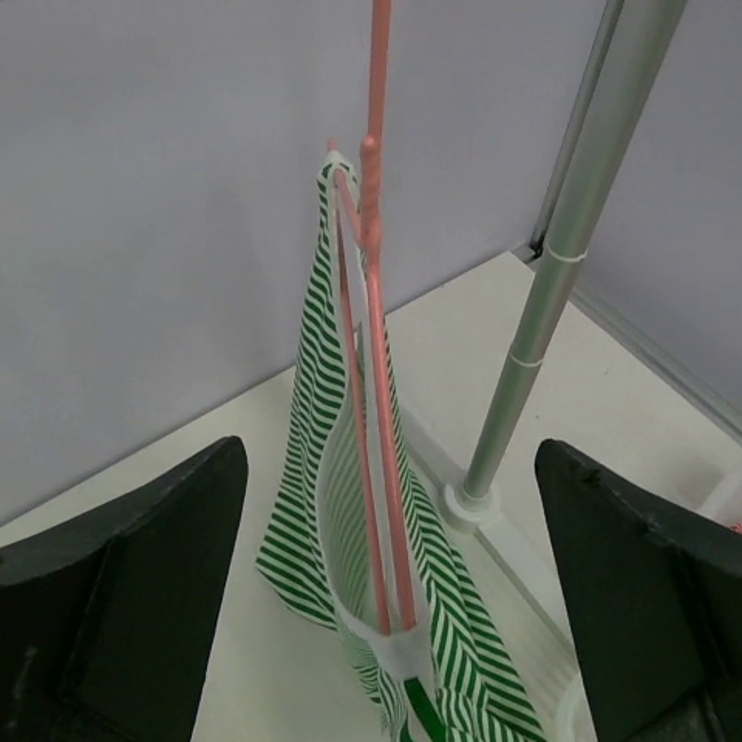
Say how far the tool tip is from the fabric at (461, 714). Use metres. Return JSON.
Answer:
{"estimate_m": 0.359}
